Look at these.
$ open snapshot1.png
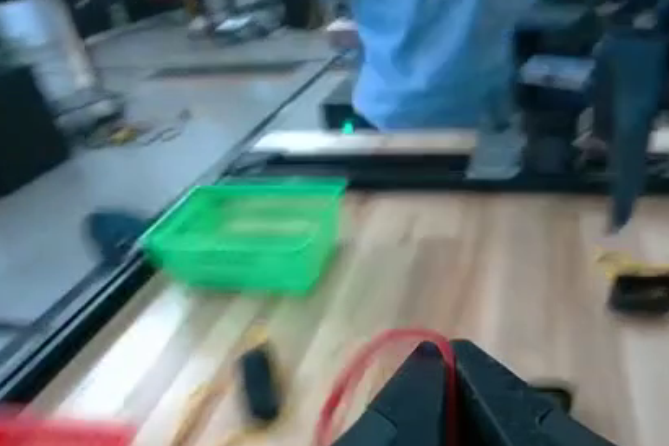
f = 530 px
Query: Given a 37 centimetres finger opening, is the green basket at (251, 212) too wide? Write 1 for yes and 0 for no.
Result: 0
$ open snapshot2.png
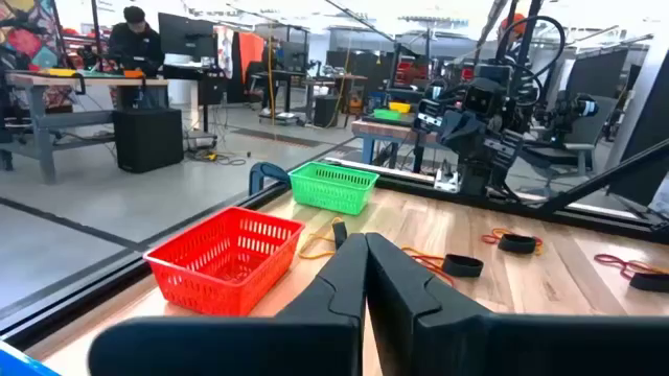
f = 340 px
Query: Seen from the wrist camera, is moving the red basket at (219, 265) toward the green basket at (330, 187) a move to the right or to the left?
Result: right
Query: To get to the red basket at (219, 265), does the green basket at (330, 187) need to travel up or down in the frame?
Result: down
